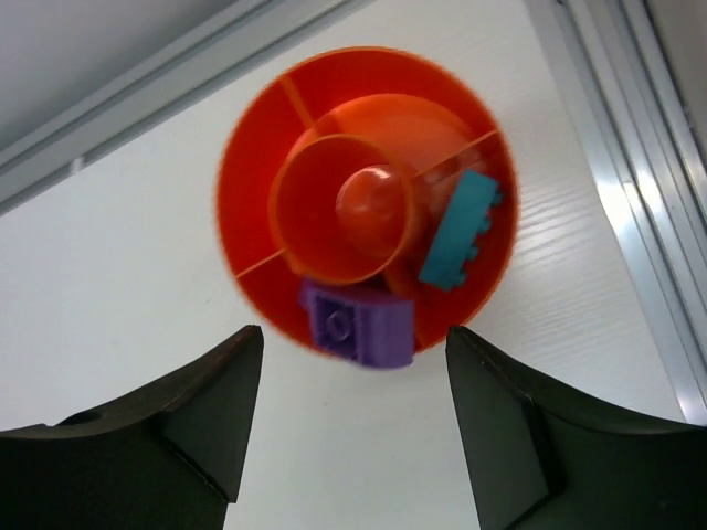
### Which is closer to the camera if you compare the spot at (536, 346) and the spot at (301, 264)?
spot at (301, 264)

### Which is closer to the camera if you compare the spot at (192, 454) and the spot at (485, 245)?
spot at (192, 454)

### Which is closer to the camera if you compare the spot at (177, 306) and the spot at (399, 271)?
spot at (399, 271)

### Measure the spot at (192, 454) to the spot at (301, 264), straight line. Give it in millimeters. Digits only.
111

